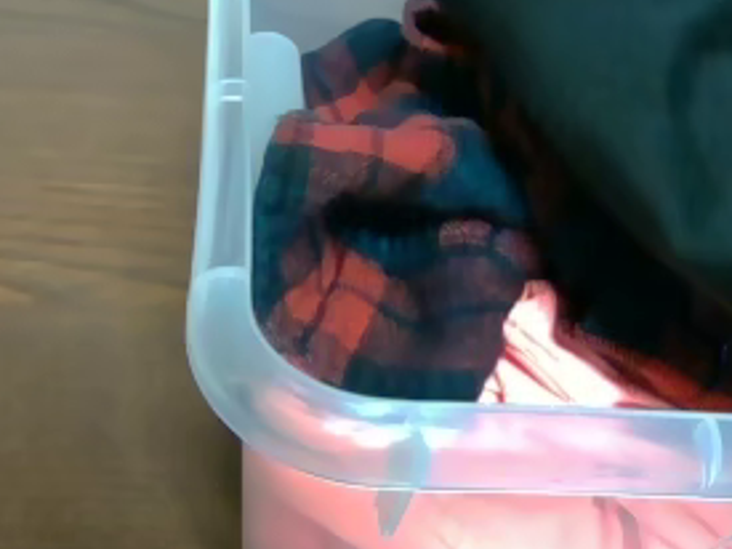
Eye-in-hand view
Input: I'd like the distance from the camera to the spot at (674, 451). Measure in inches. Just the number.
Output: 5
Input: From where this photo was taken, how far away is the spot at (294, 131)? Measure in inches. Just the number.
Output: 8
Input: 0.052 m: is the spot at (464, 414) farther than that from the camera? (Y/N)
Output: Y.
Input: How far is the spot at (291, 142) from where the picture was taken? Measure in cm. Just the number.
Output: 19
